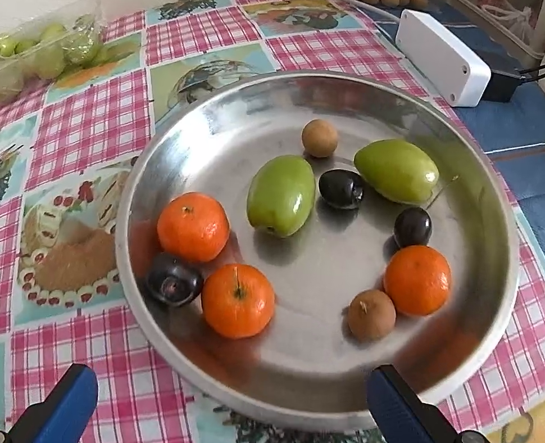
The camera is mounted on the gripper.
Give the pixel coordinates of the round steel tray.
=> column 506, row 246
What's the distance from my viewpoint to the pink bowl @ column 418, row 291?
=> not visible
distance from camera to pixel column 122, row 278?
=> around 162mm
